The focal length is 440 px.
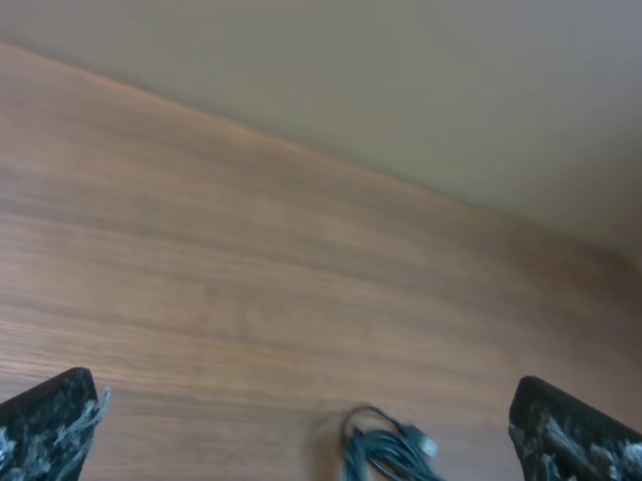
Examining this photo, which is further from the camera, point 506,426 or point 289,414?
point 506,426

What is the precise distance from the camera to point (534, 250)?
2.458 ft

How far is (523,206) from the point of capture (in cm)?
79.0

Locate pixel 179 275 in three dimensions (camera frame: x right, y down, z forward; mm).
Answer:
(-123, 31, 375)

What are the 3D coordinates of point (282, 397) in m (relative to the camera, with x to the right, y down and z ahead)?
(-0.031, 0.126, 0.345)

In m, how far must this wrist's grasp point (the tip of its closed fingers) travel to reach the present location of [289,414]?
0.264

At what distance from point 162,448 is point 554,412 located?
26.8cm

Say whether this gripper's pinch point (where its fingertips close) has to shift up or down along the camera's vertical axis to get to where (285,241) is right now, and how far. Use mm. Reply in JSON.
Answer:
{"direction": "up", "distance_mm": 33}

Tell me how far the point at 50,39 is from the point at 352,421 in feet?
1.710

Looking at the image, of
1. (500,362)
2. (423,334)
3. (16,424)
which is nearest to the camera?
(16,424)

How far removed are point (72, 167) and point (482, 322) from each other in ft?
1.588

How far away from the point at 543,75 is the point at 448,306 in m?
0.354

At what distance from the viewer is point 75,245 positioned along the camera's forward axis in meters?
0.346

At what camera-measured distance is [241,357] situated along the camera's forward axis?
35.1 cm

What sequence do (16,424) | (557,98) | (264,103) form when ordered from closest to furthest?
(16,424) < (264,103) < (557,98)

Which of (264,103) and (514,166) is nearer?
(264,103)

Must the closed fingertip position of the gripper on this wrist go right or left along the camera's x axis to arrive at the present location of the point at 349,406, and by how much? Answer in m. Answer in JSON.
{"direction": "right", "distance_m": 0.028}

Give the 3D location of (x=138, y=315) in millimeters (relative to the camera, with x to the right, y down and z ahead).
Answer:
(-142, 59, 332)

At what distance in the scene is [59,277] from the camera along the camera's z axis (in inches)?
12.68

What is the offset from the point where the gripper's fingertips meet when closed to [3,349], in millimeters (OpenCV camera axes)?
(-202, 37, 177)

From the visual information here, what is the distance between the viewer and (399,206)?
2.072 feet

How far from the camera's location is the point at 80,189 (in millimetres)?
386

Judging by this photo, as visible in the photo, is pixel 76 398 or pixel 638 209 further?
pixel 638 209

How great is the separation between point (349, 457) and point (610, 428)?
0.953 ft

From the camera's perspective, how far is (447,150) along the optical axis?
26.68 inches

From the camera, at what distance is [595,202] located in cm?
80.9

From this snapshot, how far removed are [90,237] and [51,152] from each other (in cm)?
10.5
